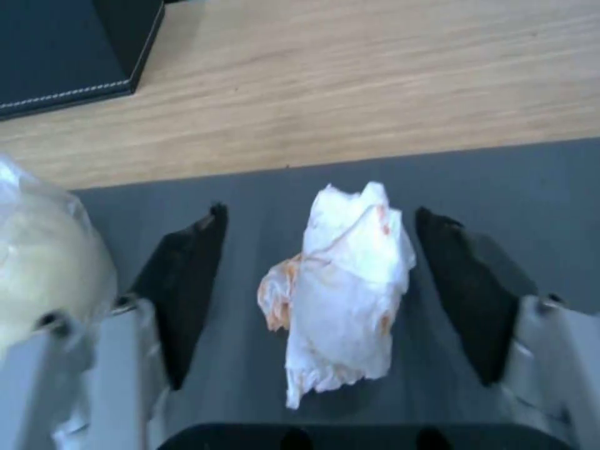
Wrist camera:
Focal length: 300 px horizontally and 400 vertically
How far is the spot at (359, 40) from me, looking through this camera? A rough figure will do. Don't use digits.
Two hundred forty-one millimetres
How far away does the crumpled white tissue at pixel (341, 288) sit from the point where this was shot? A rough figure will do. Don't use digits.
One hundred one millimetres
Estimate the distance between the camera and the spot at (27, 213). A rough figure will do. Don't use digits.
One hundred fourteen millimetres
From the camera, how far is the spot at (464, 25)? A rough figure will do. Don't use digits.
Two hundred thirty-six millimetres
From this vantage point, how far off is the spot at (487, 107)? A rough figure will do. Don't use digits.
One hundred eighty-three millimetres
